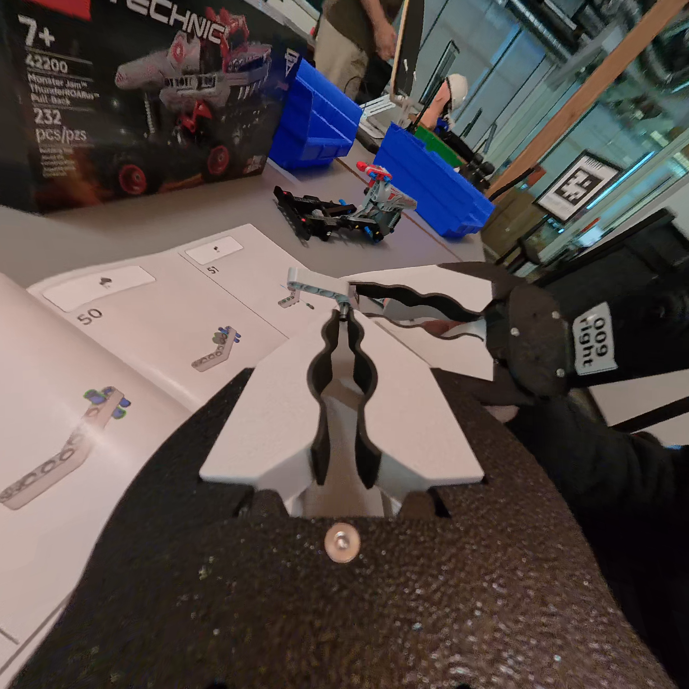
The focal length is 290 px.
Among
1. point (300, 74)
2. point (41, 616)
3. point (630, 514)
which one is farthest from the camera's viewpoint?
point (300, 74)

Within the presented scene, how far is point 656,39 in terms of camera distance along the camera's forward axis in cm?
304.0

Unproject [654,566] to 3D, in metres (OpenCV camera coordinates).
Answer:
(0.222, 0.159, 0.207)

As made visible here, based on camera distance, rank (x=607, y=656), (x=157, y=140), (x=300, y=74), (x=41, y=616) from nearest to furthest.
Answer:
1. (x=607, y=656)
2. (x=41, y=616)
3. (x=157, y=140)
4. (x=300, y=74)

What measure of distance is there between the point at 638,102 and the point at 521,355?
20.833ft

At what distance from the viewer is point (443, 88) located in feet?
7.329

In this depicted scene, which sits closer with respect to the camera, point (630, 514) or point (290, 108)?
point (630, 514)

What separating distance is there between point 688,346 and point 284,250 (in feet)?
0.954

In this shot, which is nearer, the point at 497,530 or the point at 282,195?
the point at 497,530

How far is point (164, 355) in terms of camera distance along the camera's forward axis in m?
0.160

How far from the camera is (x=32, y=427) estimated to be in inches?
4.02

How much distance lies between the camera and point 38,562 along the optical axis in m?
0.091

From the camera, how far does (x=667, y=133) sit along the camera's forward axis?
3.763 m

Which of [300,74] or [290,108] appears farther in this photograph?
[300,74]

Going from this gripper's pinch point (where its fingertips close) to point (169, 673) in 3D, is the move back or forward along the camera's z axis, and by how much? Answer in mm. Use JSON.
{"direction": "back", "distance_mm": 115}

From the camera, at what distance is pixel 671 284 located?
0.440 feet

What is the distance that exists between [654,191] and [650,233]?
435.7 cm

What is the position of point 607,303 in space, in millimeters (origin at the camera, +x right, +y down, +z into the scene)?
(155, -24, 170)

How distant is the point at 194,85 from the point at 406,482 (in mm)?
293

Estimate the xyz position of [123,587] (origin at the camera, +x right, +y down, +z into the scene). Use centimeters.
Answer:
(-3.7, 4.0, 4.8)

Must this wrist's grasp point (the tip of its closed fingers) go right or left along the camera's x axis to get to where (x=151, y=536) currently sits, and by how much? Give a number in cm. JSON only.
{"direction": "left", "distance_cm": 3.6}

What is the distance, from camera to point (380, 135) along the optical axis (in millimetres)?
1167

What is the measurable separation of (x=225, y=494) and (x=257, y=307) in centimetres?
18.2

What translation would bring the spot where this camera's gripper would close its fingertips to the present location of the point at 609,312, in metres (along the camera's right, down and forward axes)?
(0.153, -0.004, 0.015)

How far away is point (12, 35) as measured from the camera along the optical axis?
0.124 meters

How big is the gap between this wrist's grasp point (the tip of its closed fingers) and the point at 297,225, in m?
0.211

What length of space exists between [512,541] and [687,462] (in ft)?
1.089
